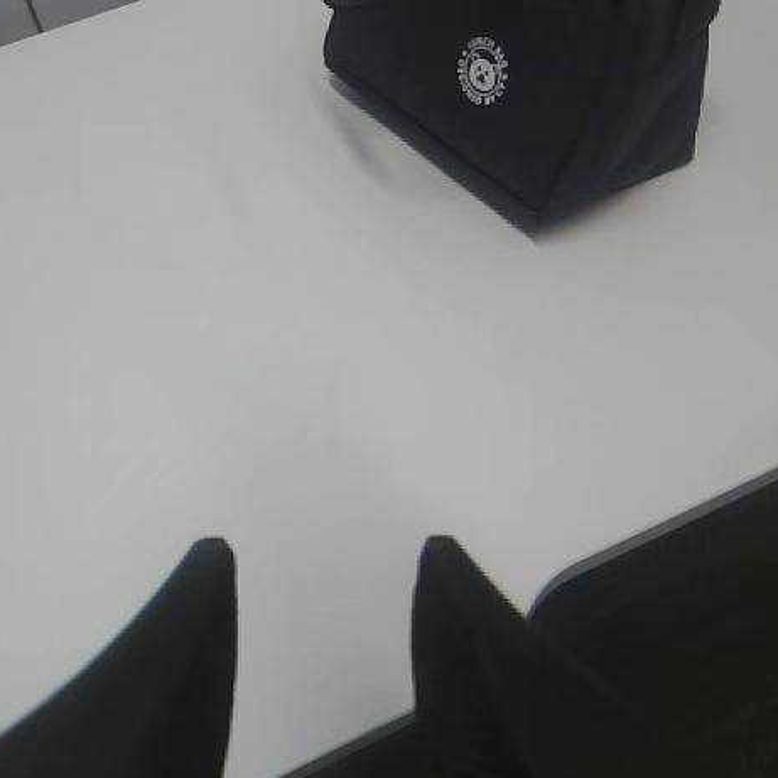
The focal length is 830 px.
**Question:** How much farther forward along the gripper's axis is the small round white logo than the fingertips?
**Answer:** roughly 14.3 in

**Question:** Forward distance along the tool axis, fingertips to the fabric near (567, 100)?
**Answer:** roughly 12.8 in

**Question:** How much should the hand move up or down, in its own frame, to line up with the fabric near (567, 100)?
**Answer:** up: 2.2 in

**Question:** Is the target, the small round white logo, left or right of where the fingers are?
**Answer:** right

